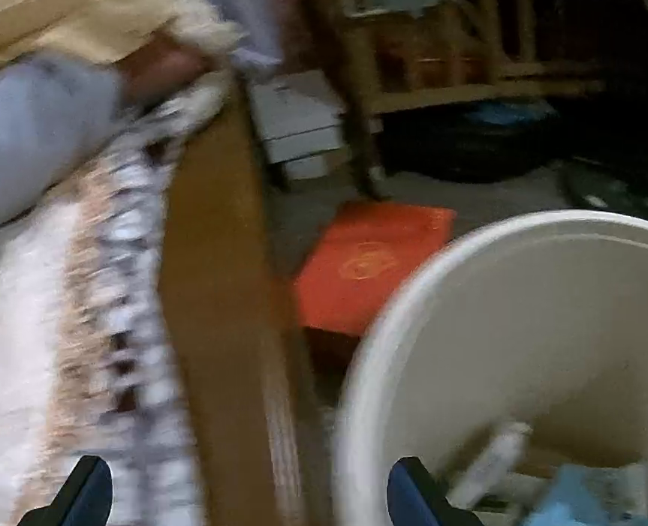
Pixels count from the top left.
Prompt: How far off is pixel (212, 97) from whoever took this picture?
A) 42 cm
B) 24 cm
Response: A)

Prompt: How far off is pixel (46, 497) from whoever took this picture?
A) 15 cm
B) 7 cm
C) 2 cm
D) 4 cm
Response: A)

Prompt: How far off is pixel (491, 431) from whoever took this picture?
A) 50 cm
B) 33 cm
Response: B)

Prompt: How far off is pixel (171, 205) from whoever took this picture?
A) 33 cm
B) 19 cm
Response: A)

